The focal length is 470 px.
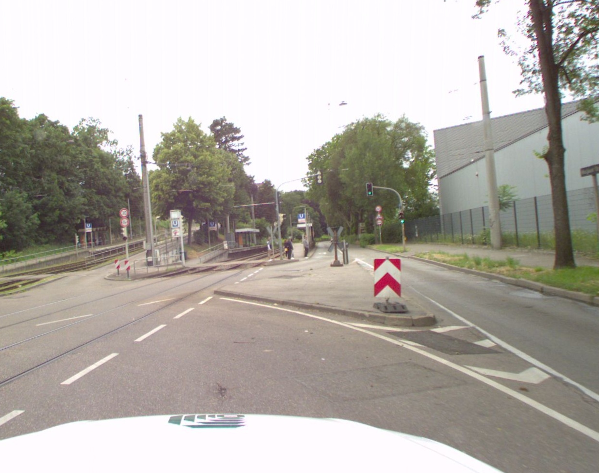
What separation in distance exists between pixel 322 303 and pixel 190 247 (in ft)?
130

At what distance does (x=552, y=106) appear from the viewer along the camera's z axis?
1485cm

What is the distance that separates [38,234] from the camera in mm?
52153

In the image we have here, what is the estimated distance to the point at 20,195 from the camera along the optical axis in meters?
47.4

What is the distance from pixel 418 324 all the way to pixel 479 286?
7057mm

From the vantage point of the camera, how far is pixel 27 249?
4630 cm

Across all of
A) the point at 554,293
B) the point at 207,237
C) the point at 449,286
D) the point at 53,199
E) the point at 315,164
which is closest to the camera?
the point at 554,293

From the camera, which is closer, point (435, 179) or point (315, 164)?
point (435, 179)

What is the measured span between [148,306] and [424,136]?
184 ft

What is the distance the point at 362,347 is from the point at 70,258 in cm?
4902

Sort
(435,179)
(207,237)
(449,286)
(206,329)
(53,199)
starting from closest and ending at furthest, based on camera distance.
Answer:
(206,329)
(449,286)
(53,199)
(207,237)
(435,179)

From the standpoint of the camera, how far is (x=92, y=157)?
65.5m

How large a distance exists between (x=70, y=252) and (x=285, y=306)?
51.4 metres

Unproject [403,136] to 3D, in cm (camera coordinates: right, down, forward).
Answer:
(1172, -1187, 6025)

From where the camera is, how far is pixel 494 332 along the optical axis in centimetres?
809

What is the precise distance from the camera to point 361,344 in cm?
692

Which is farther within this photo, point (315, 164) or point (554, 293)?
point (315, 164)

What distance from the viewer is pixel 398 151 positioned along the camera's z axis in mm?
53727

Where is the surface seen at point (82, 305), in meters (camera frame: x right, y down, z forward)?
(-6.45, 2.03, 12.85)

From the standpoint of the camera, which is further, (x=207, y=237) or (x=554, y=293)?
(x=207, y=237)

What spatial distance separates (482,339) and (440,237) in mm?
38536

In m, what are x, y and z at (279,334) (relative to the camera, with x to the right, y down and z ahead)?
(-0.38, 1.56, 7.67)

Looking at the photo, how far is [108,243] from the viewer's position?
69510mm
